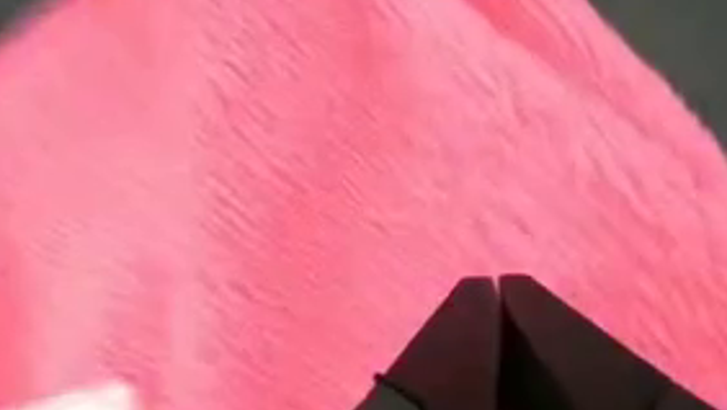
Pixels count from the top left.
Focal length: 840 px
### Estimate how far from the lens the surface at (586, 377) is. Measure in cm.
Roughly 7.5 centimetres.

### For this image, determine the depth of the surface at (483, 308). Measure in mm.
I'd estimate 93 millimetres.

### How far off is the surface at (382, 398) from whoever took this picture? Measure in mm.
It's roughly 72 millimetres from the lens.

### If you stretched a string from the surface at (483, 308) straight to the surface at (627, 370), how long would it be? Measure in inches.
Straight line: 0.8 inches.

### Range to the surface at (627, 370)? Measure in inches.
Approximately 3.0 inches.

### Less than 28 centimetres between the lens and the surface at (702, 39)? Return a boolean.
True

